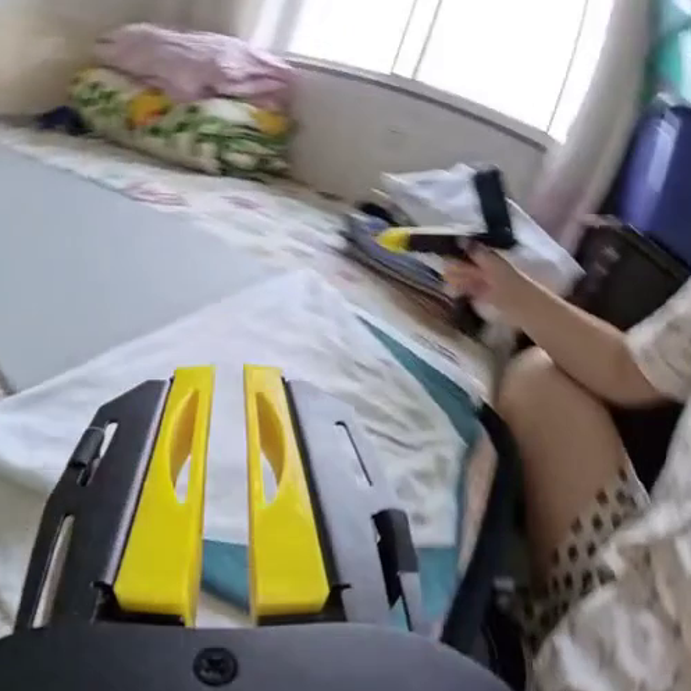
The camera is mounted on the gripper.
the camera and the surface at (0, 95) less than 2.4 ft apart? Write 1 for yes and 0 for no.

0

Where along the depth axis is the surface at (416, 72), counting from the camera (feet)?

8.4 ft.

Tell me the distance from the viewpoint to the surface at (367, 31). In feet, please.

The depth is 8.5 ft.

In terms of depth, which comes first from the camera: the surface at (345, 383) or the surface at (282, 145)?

The surface at (345, 383).

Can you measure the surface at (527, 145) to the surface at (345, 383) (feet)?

It's about 7.7 ft.

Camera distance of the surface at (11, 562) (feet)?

It's roughly 0.8 ft from the lens.

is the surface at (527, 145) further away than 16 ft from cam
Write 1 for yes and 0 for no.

0

